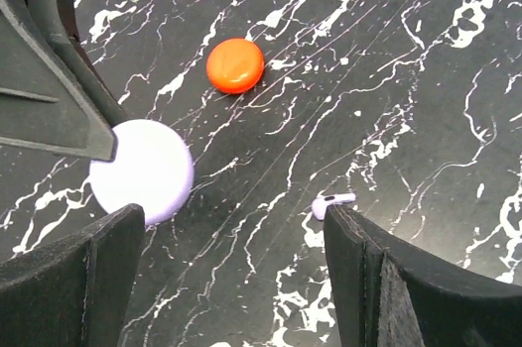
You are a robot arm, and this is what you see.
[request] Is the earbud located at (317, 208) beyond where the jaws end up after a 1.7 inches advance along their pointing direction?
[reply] Yes
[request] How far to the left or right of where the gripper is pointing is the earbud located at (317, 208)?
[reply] Right by 2.1 inches
